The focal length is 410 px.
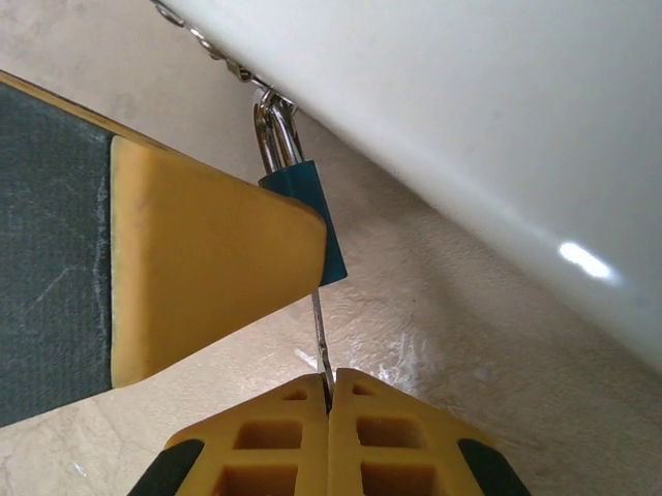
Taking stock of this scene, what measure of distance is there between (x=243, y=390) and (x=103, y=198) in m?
0.103

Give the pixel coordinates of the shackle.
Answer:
(271, 135)

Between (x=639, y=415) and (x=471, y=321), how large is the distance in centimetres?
3.8

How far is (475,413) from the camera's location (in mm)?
99

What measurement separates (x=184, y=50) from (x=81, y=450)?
0.199m

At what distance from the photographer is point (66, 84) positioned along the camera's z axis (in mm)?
279

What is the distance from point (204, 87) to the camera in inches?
7.42

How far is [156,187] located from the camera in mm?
56

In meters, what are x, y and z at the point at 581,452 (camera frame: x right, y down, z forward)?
(0.054, 0.044, 0.086)

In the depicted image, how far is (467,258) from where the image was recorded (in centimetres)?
10.8

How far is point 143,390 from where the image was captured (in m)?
0.169

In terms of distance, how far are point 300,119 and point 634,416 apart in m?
0.131

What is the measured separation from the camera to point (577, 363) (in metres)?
0.090

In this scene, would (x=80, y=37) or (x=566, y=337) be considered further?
(x=80, y=37)

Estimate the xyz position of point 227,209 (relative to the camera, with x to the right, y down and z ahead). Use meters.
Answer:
(-0.017, -0.006, 0.065)

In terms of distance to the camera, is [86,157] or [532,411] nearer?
[86,157]

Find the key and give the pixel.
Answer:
(319, 335)

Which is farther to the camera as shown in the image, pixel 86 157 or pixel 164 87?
pixel 164 87

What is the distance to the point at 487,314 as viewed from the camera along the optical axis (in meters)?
0.102
